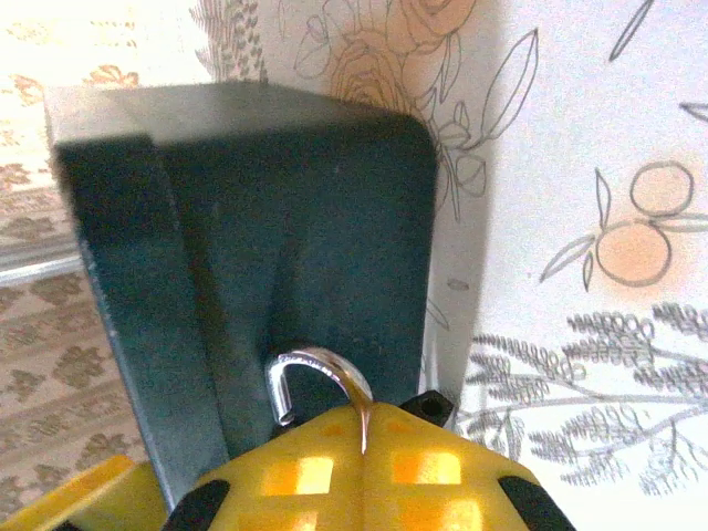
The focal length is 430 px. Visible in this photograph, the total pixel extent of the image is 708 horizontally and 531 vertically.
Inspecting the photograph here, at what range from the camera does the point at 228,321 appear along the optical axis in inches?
3.41

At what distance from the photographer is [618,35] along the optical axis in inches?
2.48

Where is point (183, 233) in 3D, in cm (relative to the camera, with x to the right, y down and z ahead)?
(-3.0, -0.5, 7.4)

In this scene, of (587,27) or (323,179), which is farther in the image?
(323,179)

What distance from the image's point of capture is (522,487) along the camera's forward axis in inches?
2.38

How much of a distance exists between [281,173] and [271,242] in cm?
1.4

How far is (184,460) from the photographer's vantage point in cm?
9.6

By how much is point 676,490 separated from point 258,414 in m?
0.084

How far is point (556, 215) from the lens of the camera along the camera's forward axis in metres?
0.079

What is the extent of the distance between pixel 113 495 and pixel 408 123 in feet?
0.531

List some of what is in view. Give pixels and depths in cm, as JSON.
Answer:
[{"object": "blue swirly-painted box", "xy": [277, 221], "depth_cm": 8.4}]

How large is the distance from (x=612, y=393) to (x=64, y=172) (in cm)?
9.9

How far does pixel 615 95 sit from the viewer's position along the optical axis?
2.57 inches

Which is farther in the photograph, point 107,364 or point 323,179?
point 107,364

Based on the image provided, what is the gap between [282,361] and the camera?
0.095 metres

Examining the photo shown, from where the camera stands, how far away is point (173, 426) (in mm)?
90

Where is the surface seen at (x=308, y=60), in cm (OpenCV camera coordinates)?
(-1.6, -6.7, 14.0)

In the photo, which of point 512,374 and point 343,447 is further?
point 512,374
